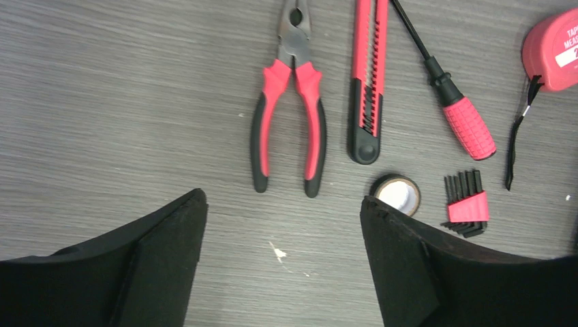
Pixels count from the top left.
Q: Moving sideways, through which edge could the black strap seen at [534, 85] leave the frame only after the longer trip: left or right?
A: left
Q: To have a horizontal scan of the image reach the black strap seen at [534, 85] before the red-handled pliers seen at [294, 57], should it begin at the right or left edge?
A: right
Q: Approaching the red-handled screwdriver seen at [462, 116] to sweep it apart from the red-handled pliers seen at [294, 57]: come at it from the right or left, in camera terms?
A: left
